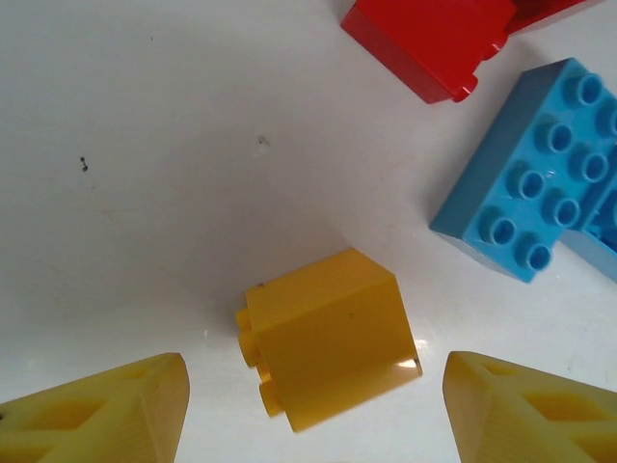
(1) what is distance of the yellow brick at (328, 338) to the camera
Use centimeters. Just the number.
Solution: 9.4
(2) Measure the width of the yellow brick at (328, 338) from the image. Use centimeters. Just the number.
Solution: 4.2
